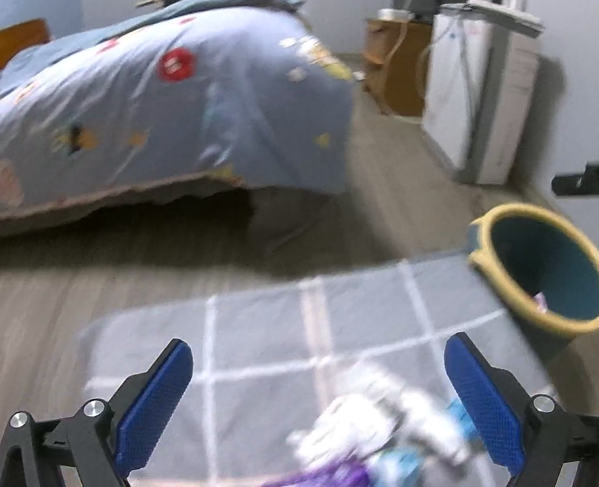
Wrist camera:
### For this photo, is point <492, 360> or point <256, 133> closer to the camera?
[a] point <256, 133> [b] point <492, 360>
b

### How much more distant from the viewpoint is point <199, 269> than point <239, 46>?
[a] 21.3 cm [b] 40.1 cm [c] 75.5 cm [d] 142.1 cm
a

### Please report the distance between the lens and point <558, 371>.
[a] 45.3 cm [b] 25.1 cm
a

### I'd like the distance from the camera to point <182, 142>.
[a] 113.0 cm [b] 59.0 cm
b

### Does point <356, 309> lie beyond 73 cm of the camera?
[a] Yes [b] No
b

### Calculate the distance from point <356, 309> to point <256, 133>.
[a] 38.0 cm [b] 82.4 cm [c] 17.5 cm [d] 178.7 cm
a

